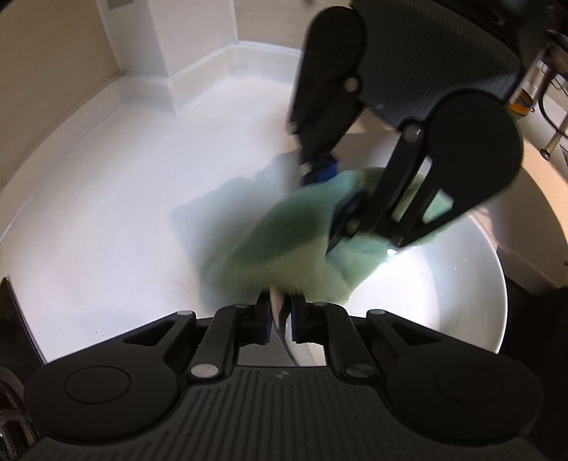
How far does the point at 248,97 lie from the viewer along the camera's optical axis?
323 mm

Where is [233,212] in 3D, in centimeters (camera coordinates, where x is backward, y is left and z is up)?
(-23.8, 4.8, 1.8)

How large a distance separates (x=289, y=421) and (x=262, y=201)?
0.211 metres

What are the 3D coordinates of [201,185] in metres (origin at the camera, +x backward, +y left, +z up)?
(-0.254, 0.084, 0.048)

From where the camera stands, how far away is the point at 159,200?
0.803ft

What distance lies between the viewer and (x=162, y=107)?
322mm

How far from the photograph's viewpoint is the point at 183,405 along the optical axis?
0.047m

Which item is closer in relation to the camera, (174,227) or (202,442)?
(202,442)

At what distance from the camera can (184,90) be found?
0.336 metres

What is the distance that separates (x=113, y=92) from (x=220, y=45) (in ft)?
0.636

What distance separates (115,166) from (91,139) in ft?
0.342

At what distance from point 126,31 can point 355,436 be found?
417 millimetres

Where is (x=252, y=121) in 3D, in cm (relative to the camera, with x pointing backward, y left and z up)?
(-29.9, 4.1, 13.3)

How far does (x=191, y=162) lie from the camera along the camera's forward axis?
26.9cm

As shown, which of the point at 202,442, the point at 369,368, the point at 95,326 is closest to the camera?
the point at 202,442

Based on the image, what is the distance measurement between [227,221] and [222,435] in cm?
20.4

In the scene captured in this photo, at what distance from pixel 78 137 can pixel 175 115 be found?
181 mm

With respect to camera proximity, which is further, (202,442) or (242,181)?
(242,181)

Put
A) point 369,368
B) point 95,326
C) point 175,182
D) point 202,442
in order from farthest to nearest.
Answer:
1. point 175,182
2. point 95,326
3. point 369,368
4. point 202,442

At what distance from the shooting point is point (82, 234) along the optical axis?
0.740 ft

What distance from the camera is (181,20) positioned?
0.257 metres

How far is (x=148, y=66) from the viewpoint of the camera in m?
0.283

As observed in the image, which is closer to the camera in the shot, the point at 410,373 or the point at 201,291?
the point at 410,373
